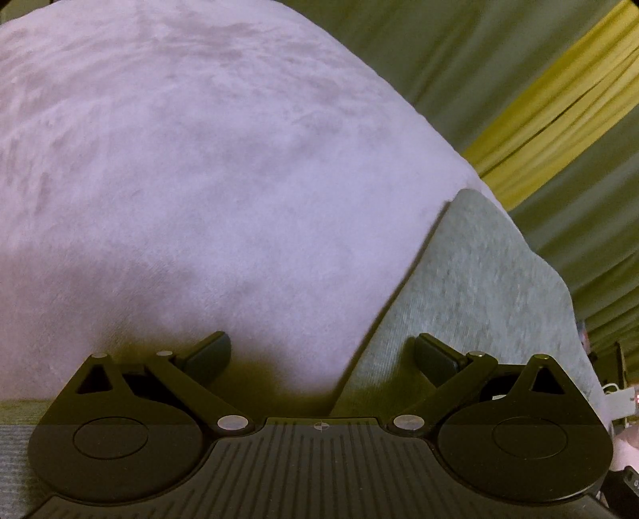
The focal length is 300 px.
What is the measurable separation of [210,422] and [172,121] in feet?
0.65

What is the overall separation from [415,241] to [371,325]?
99mm

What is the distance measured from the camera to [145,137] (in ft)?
0.54

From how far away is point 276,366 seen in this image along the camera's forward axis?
0.484 feet

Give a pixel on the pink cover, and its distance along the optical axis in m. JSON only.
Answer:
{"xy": [200, 180], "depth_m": 0.172}

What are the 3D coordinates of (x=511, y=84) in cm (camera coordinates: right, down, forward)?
(66.6, -62.2, 74.3)

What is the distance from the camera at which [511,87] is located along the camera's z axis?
0.75 meters

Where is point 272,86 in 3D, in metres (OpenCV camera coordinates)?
(-0.046, -0.170, 0.250)

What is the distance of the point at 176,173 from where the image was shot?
0.542 ft

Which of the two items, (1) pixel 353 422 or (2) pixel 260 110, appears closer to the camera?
(1) pixel 353 422

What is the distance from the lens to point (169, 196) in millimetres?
157

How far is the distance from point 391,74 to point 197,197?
3.695 ft

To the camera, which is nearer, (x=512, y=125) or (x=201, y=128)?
(x=201, y=128)

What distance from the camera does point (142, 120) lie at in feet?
0.55

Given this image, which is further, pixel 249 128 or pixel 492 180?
pixel 492 180

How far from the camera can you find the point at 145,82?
0.586 feet

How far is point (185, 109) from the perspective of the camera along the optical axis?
0.615 ft

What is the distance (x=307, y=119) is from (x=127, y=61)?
0.594 ft
